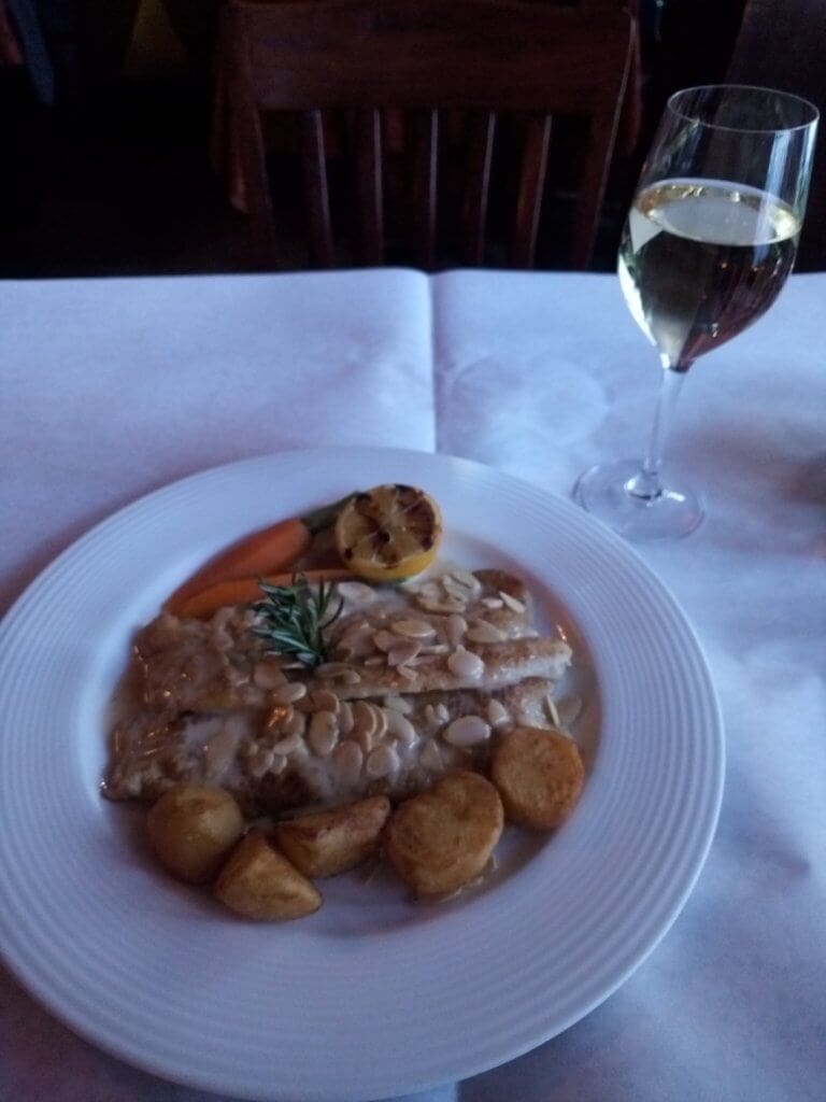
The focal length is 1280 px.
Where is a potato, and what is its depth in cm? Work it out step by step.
Location: (445, 833)
Edges: (403, 879), (490, 783)
Size in pixels = √((490 − 403)² + (879 − 783)²) = 130 px
Real size ≈ 4.9 cm
Distance from the camera = focal length × real size ÷ size in pixels = 1280 × 4.9 ÷ 130 = 48.2 cm
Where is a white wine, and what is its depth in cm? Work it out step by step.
Location: (702, 262)
Edges: (645, 331), (763, 193)
Size in pixels = √((763 − 645)² + (331 − 193)²) = 182 px
Real size ≈ 8.1 cm
Distance from the camera = focal length × real size ÷ size in pixels = 1280 × 8.1 ÷ 182 = 57.0 cm
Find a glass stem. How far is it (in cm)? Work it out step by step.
Location: (658, 434)
Edges: (642, 499), (678, 364)
Size in pixels = √((678 − 642)² + (499 − 364)²) = 140 px
Real size ≈ 6.9 cm
Distance from the camera = focal length × real size ÷ size in pixels = 1280 × 6.9 ÷ 140 = 63.1 cm
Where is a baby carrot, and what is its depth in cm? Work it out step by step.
Location: (257, 554)
Edges: (165, 603), (352, 495)
Size in pixels = √((352 − 165)² + (603 − 495)²) = 216 px
Real size ≈ 10.3 cm
Distance from the camera = focal length × real size ÷ size in pixels = 1280 × 10.3 ÷ 216 = 61.0 cm
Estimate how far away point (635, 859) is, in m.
0.476
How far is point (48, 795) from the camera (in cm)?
49.7
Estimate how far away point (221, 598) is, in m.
0.587
